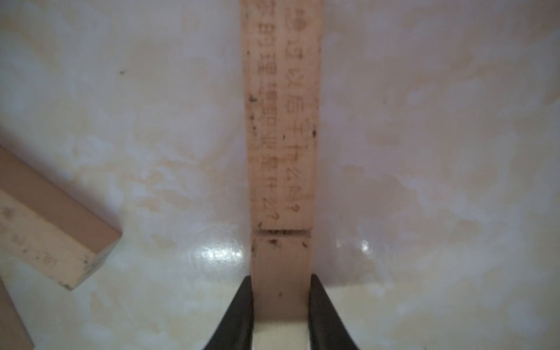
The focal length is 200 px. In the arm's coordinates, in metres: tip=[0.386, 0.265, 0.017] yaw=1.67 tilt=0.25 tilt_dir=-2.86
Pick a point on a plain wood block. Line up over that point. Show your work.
Plain wood block: at (280, 257)
Going straight down, the gripper lands at: (278, 287)
Error right in the image ≈ 0.001 m
Error up in the image ≈ 0.023 m
Image right, in the arm's axes = (cos(yaw), sin(yaw)) = (cos(1.67), sin(1.67)) = (-0.099, 0.995)
Image up, in the arm's axes = (-sin(yaw), cos(yaw)) = (-0.995, -0.099)
Move = error right × image right + error up × image up = 0.001 × (-0.099, 0.995) + 0.023 × (-0.995, -0.099) = (-0.023, -0.001) m
Goal = tip + move = (0.386, 0.265) + (-0.023, -0.001) = (0.363, 0.264) m
Distance to move = √((-0.023)² + (-0.001)²) = 0.023 m
Lined up before moving (within 0.02 m)? 0.023 ≥ 0.02, so no
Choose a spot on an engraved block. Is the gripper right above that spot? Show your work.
Engraved block: at (282, 121)
Going straight down, the gripper lands at: (278, 287)
Error right in the image ≈ 0.001 m
Error up in the image ≈ 0.071 m
Image right, in the arm's axes = (cos(yaw), sin(yaw)) = (cos(1.67), sin(1.67)) = (-0.099, 0.995)
Image up, in the arm's axes = (-sin(yaw), cos(yaw)) = (-0.995, -0.099)
Move = error right × image right + error up × image up = 0.001 × (-0.099, 0.995) + 0.071 × (-0.995, -0.099) = (-0.071, -0.006) m
Goal = tip + move = (0.386, 0.265) + (-0.071, -0.006) = (0.315, 0.259) m
Distance to move = √((-0.071)² + (-0.006)²) = 0.071 m
Lined up (within 0.02 m)? 0.071 ≥ 0.02, so no
